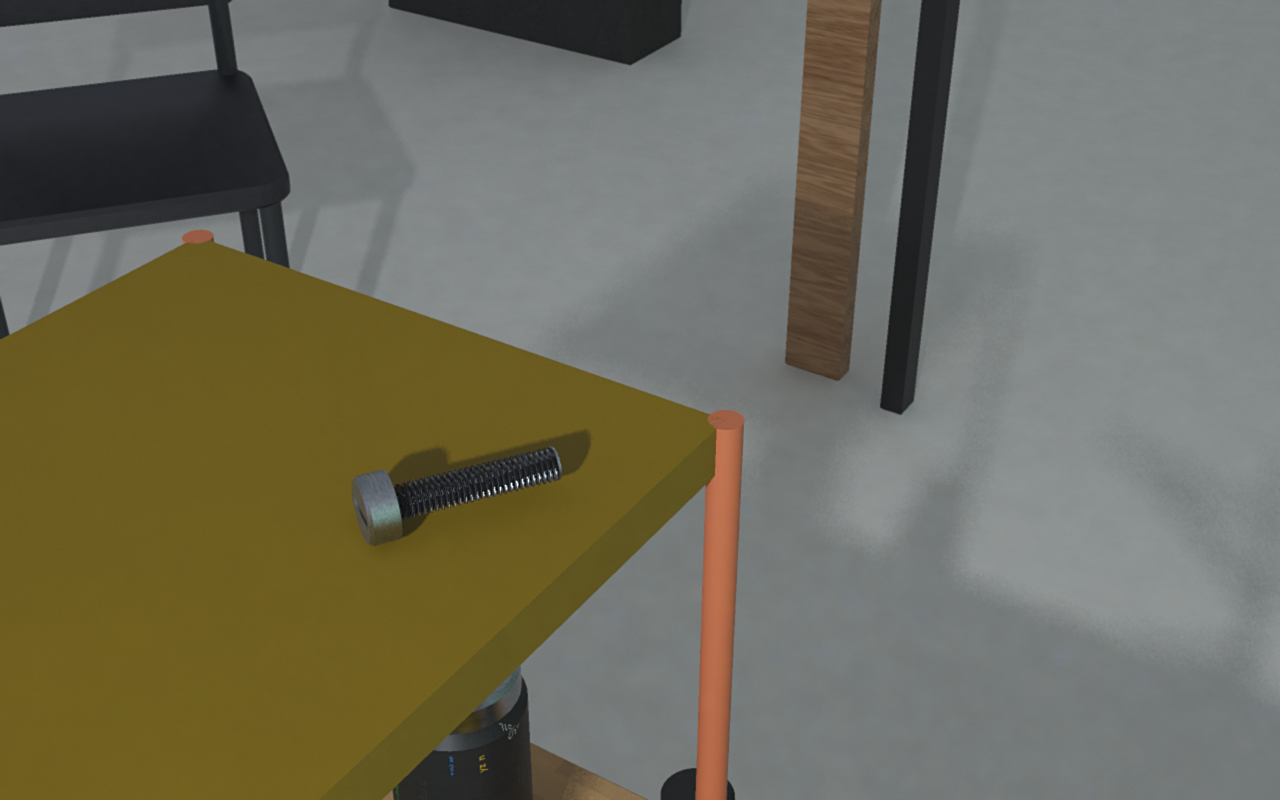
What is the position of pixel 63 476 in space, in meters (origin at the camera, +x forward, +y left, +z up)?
(0.442, 0.161, -0.021)

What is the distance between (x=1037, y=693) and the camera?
1.849 m

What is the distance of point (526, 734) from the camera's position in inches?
27.08

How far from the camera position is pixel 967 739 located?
178.6cm

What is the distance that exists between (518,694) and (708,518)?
22.4 cm

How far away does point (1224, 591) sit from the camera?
200.5cm

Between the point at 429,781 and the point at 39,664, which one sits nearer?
the point at 39,664

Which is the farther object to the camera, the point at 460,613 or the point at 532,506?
the point at 532,506

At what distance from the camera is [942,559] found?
2.057m

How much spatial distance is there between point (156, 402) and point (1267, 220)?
2.752 meters

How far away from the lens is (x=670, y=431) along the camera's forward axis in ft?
1.514

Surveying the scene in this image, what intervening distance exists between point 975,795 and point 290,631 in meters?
1.450

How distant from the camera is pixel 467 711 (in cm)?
38.6

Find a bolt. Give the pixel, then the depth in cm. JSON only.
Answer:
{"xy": [444, 490], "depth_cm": 41.7}

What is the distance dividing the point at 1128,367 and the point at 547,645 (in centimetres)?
108.1

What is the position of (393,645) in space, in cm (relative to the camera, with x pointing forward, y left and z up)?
(38.4, 6.0, -5.9)

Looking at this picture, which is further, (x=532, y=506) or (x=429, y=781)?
(x=429, y=781)

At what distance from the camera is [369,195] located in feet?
9.710
